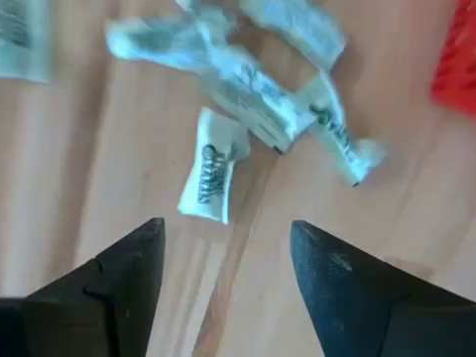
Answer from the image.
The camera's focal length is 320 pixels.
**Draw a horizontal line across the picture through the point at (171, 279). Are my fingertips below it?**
no

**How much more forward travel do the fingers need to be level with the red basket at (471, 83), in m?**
0.041 meters

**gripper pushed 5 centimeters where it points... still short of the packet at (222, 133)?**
yes

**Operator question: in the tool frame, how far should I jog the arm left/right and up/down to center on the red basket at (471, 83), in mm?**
right: 100 millimeters and up: 48 millimeters

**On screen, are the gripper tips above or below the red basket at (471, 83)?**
below

